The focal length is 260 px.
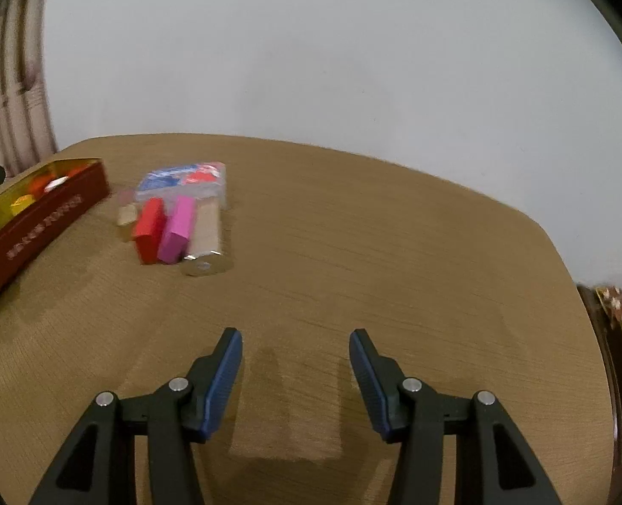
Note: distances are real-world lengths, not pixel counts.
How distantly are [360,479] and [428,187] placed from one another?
37.3 cm

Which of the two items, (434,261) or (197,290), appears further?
(434,261)

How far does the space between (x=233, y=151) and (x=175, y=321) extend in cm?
31.1

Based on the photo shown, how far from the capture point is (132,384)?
12.3 cm

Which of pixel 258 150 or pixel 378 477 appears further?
pixel 258 150

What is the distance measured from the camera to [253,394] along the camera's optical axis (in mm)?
135

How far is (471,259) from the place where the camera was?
244 millimetres

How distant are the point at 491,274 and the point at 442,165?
236 millimetres

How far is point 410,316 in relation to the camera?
0.19 metres

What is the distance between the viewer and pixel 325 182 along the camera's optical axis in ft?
1.07

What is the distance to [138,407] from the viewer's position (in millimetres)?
62

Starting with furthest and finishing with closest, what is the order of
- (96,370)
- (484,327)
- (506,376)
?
1. (484,327)
2. (506,376)
3. (96,370)

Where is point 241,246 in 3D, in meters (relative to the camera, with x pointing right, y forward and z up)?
(-0.061, 0.225, 0.005)

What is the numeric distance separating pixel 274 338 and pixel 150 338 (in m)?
0.09

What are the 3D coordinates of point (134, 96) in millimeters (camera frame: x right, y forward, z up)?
(-394, 414, 363)

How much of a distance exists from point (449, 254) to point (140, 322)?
28.7 cm

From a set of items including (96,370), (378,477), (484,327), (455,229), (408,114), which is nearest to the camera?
(378,477)

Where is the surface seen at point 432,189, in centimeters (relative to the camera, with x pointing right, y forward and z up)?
(18.4, 35.7, 9.6)

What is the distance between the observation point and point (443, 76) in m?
0.30

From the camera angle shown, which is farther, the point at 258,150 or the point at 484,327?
the point at 258,150

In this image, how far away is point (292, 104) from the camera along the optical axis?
1.311 feet

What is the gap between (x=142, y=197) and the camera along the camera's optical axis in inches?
8.91

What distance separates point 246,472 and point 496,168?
514 mm
